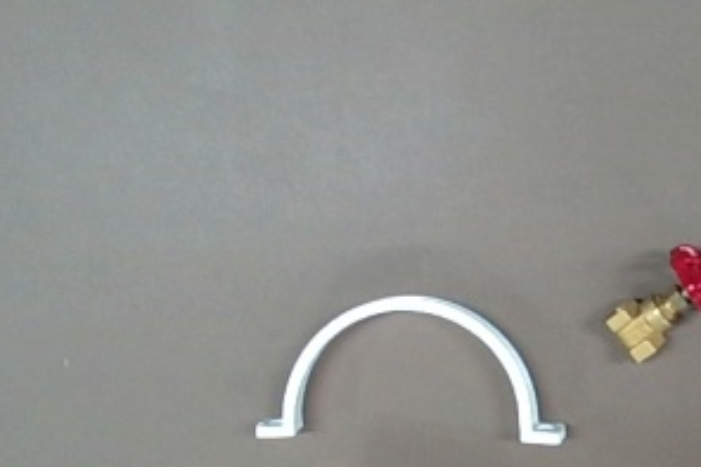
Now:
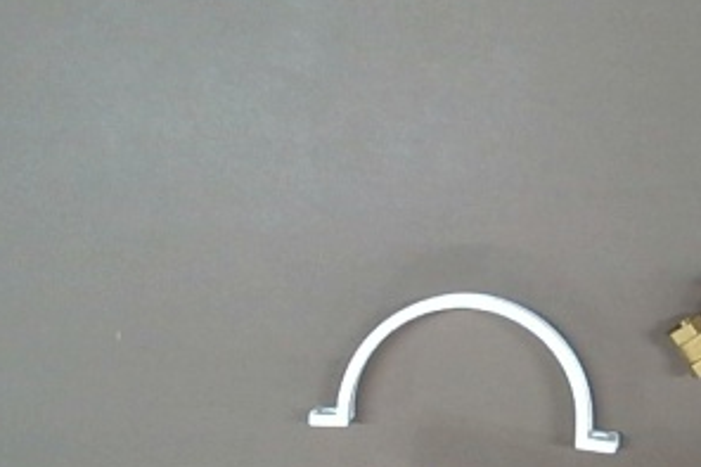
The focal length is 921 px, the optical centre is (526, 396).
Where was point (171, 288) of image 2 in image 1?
[113, 311]
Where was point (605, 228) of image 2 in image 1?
[533, 221]
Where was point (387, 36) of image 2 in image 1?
[302, 47]
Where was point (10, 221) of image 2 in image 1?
out of view
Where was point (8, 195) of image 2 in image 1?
out of view
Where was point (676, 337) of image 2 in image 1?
[611, 324]
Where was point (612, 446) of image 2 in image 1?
[557, 438]
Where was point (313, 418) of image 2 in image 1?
[261, 430]
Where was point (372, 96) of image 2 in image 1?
[293, 107]
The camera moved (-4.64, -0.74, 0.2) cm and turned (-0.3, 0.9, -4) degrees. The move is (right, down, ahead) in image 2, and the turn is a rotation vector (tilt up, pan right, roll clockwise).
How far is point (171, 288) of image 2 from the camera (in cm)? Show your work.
Same point in image 1: (113, 311)
Lens distortion: small
With the camera's turn undone = (113, 311) rotated by (0.3, -0.9, 4) degrees = (102, 276)
Parallax in x = 102 - 171 = -69 px
Pixels from centre = 102 - 526 = -424 px
Depth = (focal length * move right - pixels from centre * move ahead) / parallax = (921 * (-4.64) - (-424) * 0.2) / (-69) = (-4273.44 - (-84.8)) / (-69) = -4188.64 / (-69) = 60.7 cm
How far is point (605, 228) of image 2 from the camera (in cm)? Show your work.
Same point in image 1: (533, 221)
Lens distortion: small
With the camera's turn undone = (533, 221) rotated by (0.3, -0.9, 4) degrees = (531, 216)
Parallax in x = 531 - 605 = -74 px
Pixels from centre = 531 - 526 = 5 px
Depth = (focal length * move right - pixels from centre * move ahead) / parallax = (921 * (-4.64) - 5 * 0.2) / (-74) = (-4273.44 - 1) / (-74) = -4274.44 / (-74) = 57.8 cm
